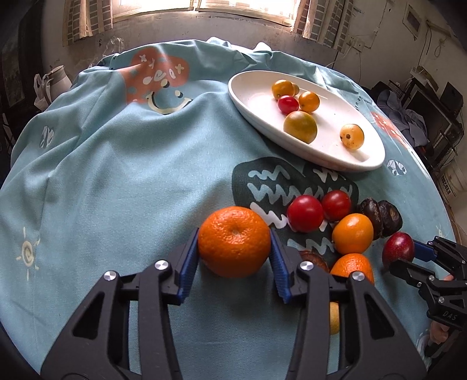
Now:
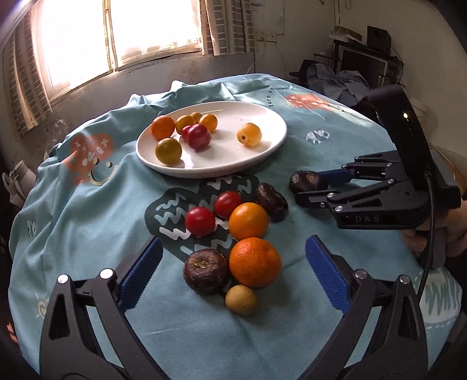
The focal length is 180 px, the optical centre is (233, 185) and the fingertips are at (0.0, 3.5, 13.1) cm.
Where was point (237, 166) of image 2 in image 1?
[345, 166]
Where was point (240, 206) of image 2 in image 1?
[352, 215]
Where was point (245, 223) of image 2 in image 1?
[355, 236]
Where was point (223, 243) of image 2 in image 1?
[318, 247]
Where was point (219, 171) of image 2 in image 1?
[330, 162]
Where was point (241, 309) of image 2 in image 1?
[336, 331]
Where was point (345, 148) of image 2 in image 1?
[414, 190]
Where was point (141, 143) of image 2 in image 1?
[234, 87]
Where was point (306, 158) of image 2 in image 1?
[387, 184]
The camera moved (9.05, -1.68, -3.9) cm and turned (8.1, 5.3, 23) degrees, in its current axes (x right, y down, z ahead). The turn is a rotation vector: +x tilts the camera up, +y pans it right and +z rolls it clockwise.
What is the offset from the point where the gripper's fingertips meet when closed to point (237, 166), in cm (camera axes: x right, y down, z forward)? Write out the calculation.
Same point in image 1: (345, 166)
Lens distortion: too large to triangulate
Depth: about 20.6 cm
Right of the camera = (x - centre x) * depth / focal length = (237 - 233) * 20.6 / 180 = 0.5 cm
Down from the camera = (y - centre y) * depth / focal length = (166 - 185) * 20.6 / 180 = -2.2 cm
From the fingertips = (right, down, depth) - fingertips = (0.5, -2.2, 20.6) - (0.0, 3.5, 13.1) = (0.5, -5.7, 7.5) cm
Would closing now pinch that exact spot? no
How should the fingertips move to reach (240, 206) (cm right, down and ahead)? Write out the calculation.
Same point in image 1: (352, 215)
Lens distortion: too large to triangulate
Depth: about 16.9 cm
Right of the camera = (x - centre x) * depth / focal length = (240 - 233) * 16.9 / 180 = 0.7 cm
Down from the camera = (y - centre y) * depth / focal length = (206 - 185) * 16.9 / 180 = 2.0 cm
From the fingertips = (right, down, depth) - fingertips = (0.7, 2.0, 16.9) - (0.0, 3.5, 13.1) = (0.7, -1.5, 3.8) cm
Would closing now pinch that exact spot? no
